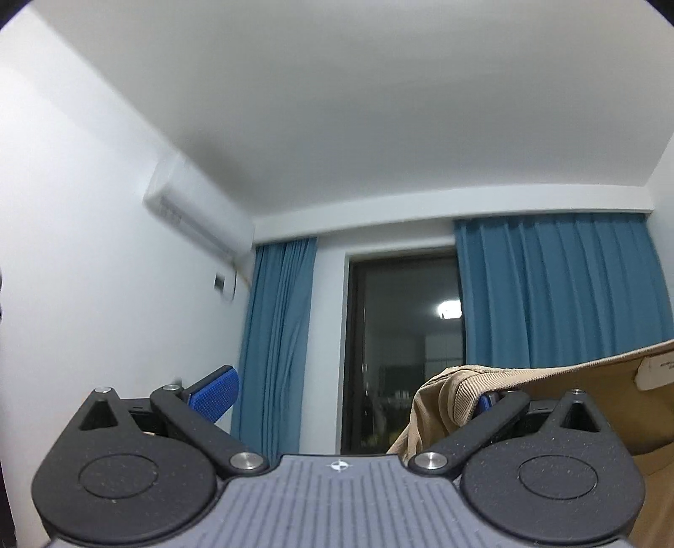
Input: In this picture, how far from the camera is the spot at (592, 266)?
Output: 1.47 m
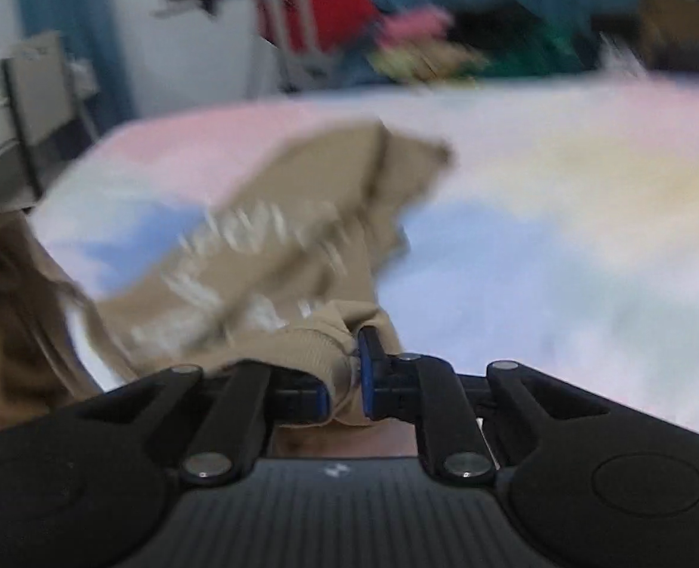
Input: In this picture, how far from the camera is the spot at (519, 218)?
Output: 0.39 m
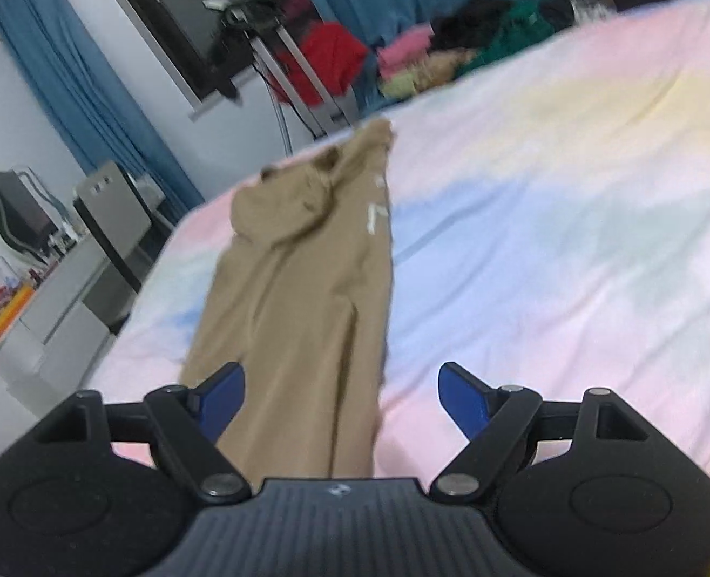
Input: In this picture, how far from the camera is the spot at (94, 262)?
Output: 1.34 m
